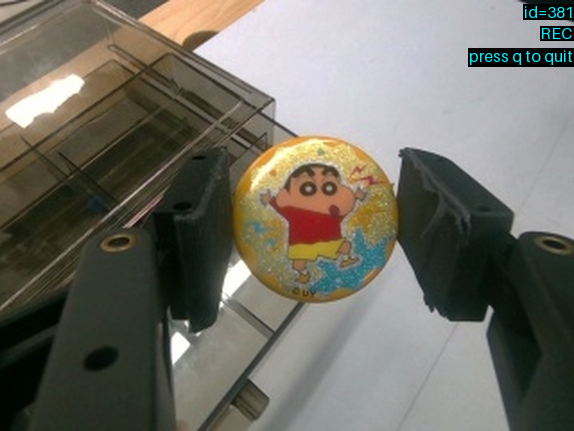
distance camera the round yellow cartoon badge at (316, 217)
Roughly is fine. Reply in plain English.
Maybe 0.09 meters.
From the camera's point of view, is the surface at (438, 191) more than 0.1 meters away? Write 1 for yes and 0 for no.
0
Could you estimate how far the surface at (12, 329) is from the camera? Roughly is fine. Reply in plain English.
It's roughly 0.06 meters from the lens.
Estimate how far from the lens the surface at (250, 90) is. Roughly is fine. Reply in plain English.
0.18 meters, roughly.
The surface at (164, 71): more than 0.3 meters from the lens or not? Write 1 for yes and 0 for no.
0
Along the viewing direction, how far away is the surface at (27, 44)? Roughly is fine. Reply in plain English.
It's about 0.22 meters away.
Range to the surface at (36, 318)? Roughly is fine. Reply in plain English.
Looks like 0.06 meters.
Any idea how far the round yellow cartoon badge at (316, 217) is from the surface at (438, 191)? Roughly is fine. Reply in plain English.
They're about 0.03 meters apart.
